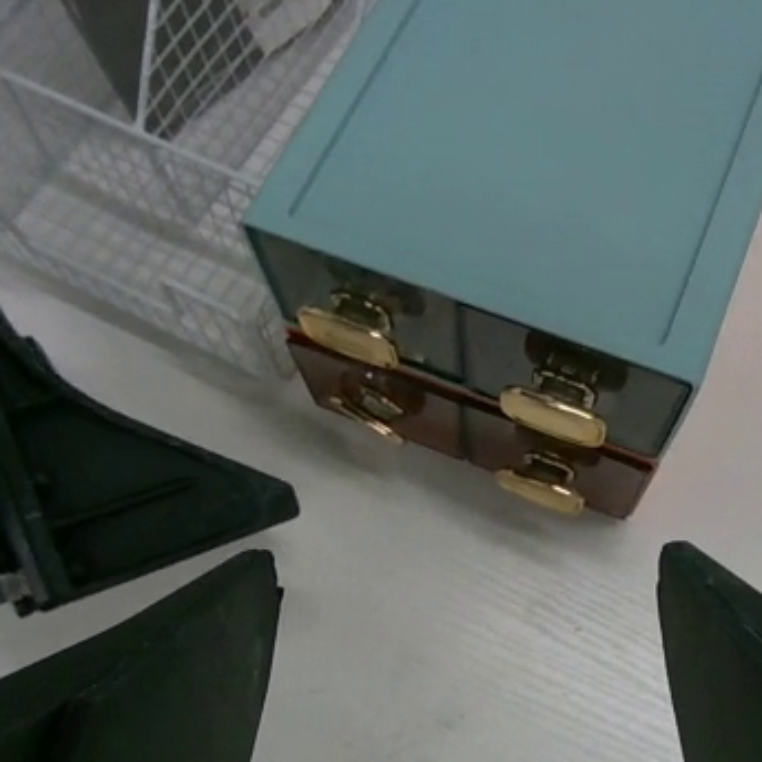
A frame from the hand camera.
Q1. Which way should the wrist camera pan, left or right, to bring the brass knob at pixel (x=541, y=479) to the middle of the image?
A1. right

Q2. If the brass knob slid sideways at a constant speed, which way, right or left, would get it out of the photo sooner?
A2. right

